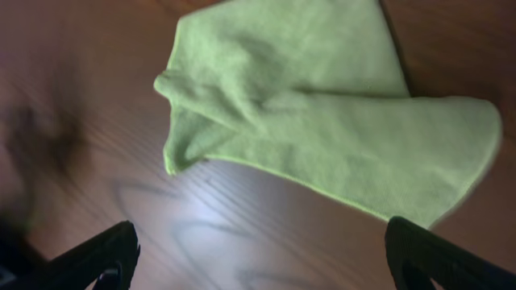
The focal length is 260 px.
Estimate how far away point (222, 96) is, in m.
0.281
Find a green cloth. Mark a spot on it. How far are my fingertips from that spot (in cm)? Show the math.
Where the fingertips would meet: pixel (255, 239), depth ≈ 9.5 cm
Green cloth: pixel (280, 83), depth ≈ 26.7 cm
Ahead = object depth - fingertip depth = 26.7 - 9.5 = 17.2 cm
Right of the fingertips ≈ 2.5 cm
Down from the fingertips ≈ -9.7 cm
Total distance = sqrt(ahead^2 + right^2 + down^2) = sqrt(17.2^2 + 2.5^2 + (-9.7)^2) = 19.9 cm
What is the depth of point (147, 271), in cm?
31.7
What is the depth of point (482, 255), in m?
0.228
